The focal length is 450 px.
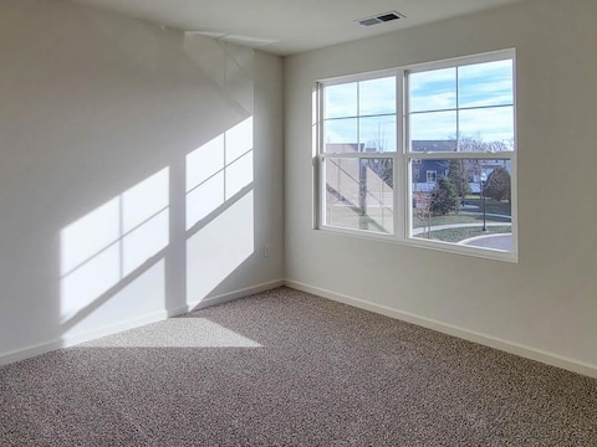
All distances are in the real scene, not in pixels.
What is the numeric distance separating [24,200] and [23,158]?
27 centimetres

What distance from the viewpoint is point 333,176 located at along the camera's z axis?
14.5 feet

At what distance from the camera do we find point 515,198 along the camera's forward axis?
3.20 meters

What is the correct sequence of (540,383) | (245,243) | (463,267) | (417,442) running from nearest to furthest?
(417,442) → (540,383) → (463,267) → (245,243)

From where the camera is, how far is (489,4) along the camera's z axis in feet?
10.2

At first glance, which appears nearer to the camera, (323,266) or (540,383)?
(540,383)

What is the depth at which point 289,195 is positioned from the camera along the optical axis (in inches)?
184

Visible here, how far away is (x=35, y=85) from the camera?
278cm

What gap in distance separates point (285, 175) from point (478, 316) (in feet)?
7.42

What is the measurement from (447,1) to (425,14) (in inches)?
10.0

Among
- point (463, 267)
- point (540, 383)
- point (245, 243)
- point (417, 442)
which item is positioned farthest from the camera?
point (245, 243)

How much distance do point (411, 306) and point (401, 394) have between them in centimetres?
130

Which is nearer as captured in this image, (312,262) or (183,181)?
(183,181)

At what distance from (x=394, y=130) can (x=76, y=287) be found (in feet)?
9.15

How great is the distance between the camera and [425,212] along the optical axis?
148 inches

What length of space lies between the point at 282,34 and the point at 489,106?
5.61 ft

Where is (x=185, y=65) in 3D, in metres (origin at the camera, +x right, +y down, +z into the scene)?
(-0.93, -1.31, 3.66)

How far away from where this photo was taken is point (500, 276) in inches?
128

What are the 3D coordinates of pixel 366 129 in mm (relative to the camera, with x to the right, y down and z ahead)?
(599, -839, 4105)

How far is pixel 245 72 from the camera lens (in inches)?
165

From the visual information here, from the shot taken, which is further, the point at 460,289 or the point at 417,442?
the point at 460,289

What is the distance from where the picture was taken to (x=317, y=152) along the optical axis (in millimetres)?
4467

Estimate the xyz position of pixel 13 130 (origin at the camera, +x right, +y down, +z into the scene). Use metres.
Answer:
(-1.78, -0.58, 2.69)
